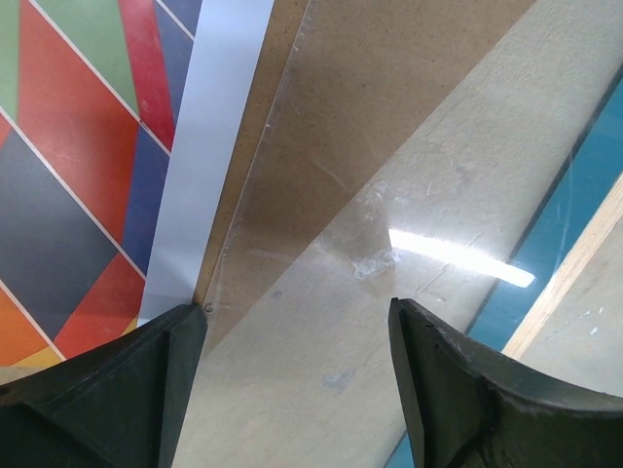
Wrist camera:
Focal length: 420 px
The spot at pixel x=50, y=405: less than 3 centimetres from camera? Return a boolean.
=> false
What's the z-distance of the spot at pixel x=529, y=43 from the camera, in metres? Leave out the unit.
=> 0.129
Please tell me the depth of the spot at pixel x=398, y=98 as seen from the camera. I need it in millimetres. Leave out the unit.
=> 127
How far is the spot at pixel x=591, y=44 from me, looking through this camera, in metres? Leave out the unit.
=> 0.134
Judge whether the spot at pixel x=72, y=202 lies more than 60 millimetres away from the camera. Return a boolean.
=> true
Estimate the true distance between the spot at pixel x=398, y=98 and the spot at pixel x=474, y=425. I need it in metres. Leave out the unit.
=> 0.092
